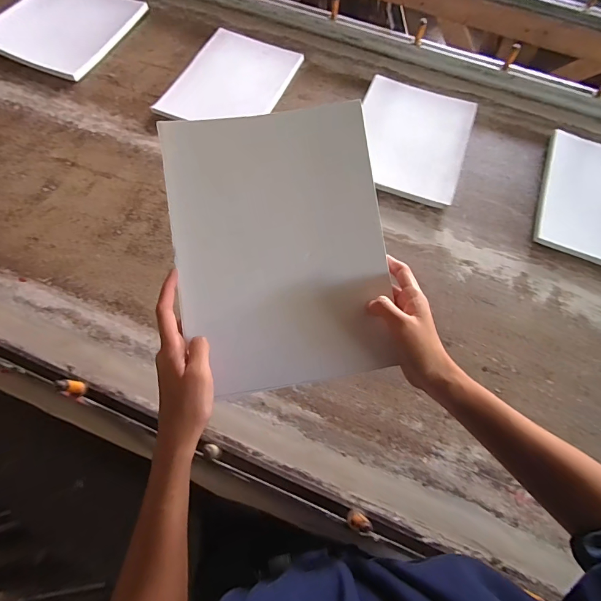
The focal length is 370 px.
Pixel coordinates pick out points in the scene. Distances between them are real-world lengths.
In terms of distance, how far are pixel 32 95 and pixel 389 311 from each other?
0.821 meters

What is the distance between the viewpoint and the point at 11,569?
88.7cm

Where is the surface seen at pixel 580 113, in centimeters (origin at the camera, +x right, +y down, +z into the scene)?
(58.2, -39.0, 76.5)

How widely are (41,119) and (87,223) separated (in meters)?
0.263

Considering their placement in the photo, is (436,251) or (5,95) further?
(5,95)

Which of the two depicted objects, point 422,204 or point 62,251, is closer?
point 62,251

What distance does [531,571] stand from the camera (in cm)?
44.7

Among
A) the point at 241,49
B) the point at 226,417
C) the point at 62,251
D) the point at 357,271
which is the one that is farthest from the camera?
the point at 241,49

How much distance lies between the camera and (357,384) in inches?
20.62

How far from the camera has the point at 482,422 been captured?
336 mm

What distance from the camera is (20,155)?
2.147ft

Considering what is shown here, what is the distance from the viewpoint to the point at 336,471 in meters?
0.477

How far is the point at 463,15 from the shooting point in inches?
44.68

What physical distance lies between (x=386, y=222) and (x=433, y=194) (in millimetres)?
107

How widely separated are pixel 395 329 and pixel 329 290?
0.076m

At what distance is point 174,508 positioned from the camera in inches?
12.15

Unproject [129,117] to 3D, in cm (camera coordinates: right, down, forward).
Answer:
(-32.8, -35.0, 70.4)

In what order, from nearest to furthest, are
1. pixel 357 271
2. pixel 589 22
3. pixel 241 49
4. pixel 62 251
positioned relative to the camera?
1. pixel 357 271
2. pixel 62 251
3. pixel 241 49
4. pixel 589 22

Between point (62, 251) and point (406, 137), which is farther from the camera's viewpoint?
point (406, 137)

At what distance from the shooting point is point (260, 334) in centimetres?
36.4

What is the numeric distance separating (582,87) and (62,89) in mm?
1045

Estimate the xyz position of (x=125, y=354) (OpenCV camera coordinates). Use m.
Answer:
(-0.249, 0.076, 0.524)

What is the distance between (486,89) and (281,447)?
2.675 feet
